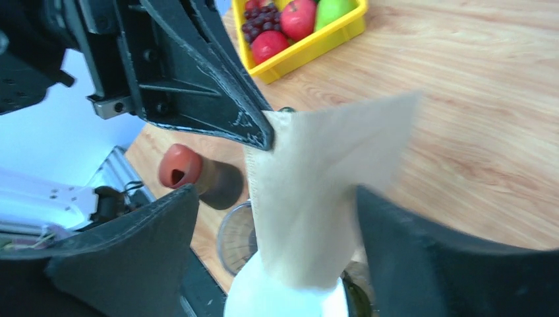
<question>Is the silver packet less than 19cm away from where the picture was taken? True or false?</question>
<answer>I don't see the silver packet anywhere in the frame.</answer>
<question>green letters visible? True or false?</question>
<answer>false</answer>
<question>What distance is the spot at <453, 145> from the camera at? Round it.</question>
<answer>about 38cm</answer>
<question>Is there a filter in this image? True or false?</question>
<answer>true</answer>
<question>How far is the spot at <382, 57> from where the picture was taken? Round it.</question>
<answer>about 48cm</answer>
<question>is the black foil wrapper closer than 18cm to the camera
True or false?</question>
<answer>I'd need a view that shows the black foil wrapper, and this one doesn't.</answer>
